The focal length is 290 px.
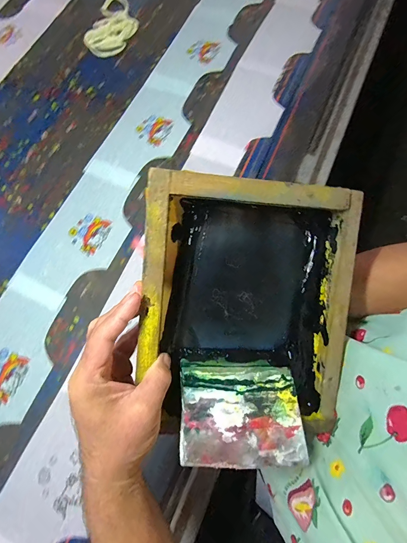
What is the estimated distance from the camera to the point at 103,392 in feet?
0.88

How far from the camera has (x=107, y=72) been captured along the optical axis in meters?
0.72

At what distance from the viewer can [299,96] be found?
693 mm

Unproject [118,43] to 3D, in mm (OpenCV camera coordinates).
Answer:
(-226, -605, 737)

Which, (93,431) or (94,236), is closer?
(93,431)

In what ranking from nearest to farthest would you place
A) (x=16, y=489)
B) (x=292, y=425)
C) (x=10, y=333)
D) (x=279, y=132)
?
(x=292, y=425)
(x=16, y=489)
(x=10, y=333)
(x=279, y=132)

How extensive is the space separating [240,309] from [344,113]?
596 mm

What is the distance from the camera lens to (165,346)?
33.5 cm

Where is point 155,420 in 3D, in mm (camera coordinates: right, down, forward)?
(-43, 132, 271)

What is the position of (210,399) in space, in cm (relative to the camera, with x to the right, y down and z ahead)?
(0.7, 13.3, 31.9)

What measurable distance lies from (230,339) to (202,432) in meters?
0.10

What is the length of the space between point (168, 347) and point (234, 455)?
122 mm

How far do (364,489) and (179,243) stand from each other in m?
0.28

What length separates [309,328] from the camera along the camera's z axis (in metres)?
0.36

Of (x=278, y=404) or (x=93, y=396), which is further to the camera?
(x=278, y=404)

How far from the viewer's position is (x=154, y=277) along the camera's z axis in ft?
0.96

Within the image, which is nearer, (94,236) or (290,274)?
(290,274)

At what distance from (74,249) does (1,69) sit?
23.22 inches

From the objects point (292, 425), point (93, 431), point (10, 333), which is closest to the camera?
point (93, 431)

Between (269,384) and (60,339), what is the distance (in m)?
0.40

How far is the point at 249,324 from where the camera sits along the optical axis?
1.151 feet

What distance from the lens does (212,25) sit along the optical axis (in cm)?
73.6

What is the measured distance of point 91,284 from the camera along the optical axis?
1.868ft
